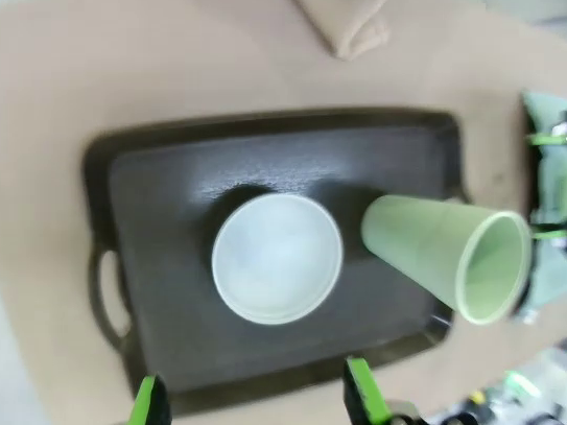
Query: If someone accidentally deleted half the image and the tumbler survived, which half went, left or right?
Result: left
Query: If the image were rotated a full 360 degrees, which side would the tumbler be on, right or left?
Result: right
